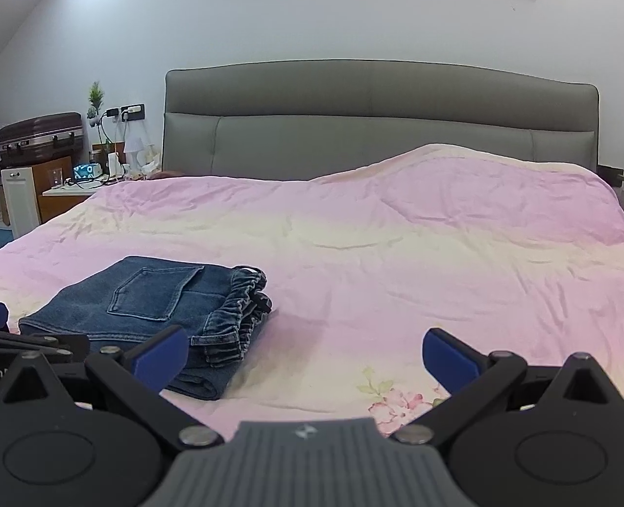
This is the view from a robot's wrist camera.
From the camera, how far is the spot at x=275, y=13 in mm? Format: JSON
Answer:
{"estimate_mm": 1415}
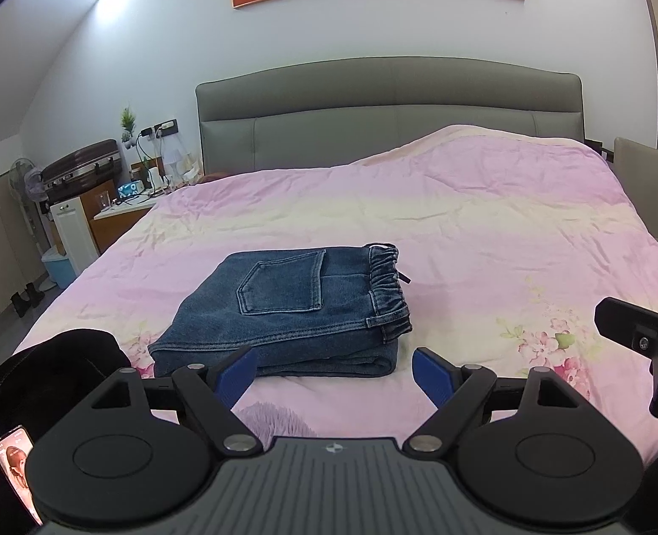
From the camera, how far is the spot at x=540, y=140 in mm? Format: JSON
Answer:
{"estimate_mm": 955}
